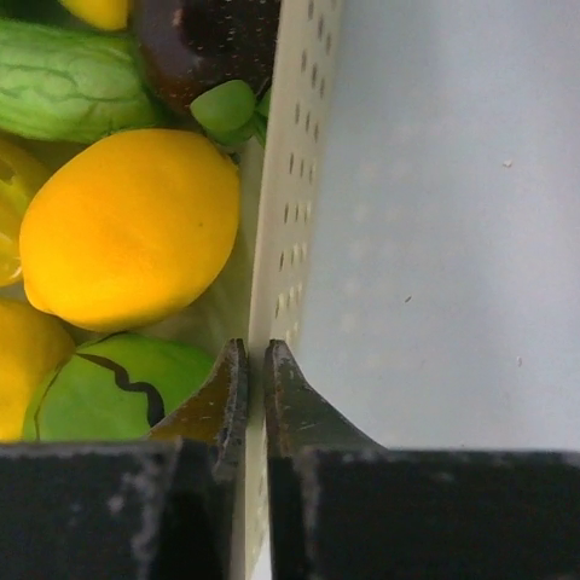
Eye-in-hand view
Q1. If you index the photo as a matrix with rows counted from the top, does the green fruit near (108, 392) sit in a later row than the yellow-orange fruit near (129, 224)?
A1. yes

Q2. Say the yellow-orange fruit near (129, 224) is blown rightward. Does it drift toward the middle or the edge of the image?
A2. the middle

